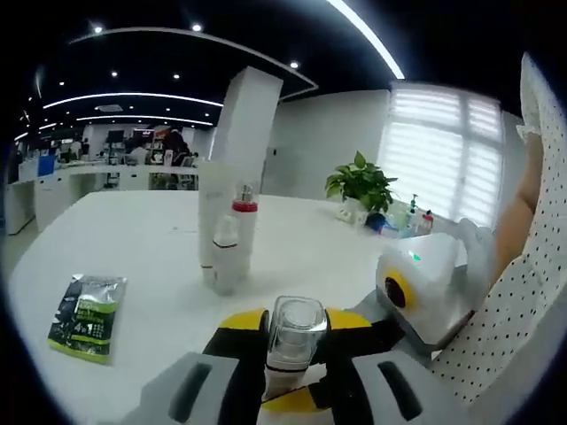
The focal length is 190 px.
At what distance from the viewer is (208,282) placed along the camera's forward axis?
0.262 meters

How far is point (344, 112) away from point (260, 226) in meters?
2.628

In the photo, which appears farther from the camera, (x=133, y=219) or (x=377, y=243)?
(x=377, y=243)

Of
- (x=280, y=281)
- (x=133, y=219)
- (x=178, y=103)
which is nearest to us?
(x=280, y=281)

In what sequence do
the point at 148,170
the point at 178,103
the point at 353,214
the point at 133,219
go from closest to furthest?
1. the point at 133,219
2. the point at 353,214
3. the point at 148,170
4. the point at 178,103

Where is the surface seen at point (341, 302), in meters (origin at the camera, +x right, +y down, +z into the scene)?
(0.085, 0.134, 0.295)

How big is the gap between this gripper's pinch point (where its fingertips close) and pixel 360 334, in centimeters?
6.1

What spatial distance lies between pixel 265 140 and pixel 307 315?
2997 millimetres

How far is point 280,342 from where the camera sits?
0.270ft

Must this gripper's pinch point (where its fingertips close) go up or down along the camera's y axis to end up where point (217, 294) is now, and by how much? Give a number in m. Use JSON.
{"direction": "down", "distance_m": 0.054}

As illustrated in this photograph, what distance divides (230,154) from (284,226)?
226.7 centimetres

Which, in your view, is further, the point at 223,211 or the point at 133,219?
the point at 133,219

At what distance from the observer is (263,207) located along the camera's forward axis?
86.3cm

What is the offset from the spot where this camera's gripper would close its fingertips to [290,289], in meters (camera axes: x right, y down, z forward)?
(0.000, 0.061, 0.183)

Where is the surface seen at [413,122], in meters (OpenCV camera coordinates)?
(1.531, -1.288, 1.738)

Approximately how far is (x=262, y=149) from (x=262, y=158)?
15.9 cm

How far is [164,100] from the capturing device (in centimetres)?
342.0

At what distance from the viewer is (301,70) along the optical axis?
2.133 meters

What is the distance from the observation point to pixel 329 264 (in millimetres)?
432

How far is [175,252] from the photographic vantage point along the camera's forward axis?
1.057 ft

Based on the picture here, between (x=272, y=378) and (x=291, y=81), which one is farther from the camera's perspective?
(x=291, y=81)

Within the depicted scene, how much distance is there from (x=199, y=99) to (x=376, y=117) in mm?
3844

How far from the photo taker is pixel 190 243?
14.71 inches

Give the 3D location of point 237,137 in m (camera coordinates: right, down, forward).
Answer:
(-0.788, -1.268, 2.445)

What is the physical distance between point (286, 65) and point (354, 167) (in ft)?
7.177

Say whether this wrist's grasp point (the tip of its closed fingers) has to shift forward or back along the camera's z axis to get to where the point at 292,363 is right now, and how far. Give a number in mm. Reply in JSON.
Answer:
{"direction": "back", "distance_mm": 41}

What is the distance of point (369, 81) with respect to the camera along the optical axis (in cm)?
195.0
